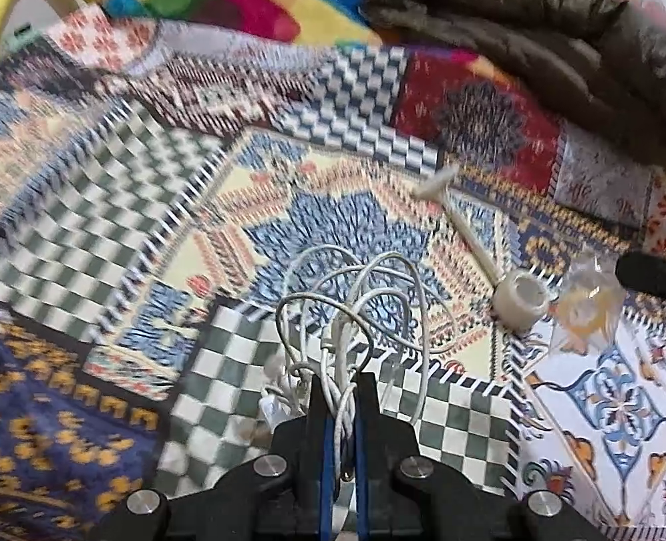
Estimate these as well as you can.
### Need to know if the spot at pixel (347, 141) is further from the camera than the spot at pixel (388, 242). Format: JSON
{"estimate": true}

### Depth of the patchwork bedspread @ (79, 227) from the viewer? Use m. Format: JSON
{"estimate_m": 0.241}

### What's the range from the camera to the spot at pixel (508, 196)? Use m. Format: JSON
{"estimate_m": 0.363}

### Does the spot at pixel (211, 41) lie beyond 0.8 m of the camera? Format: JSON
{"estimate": false}

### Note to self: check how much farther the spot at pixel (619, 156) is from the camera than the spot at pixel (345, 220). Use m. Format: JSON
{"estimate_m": 0.126}

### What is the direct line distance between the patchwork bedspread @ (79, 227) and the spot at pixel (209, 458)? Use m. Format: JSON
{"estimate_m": 0.178}

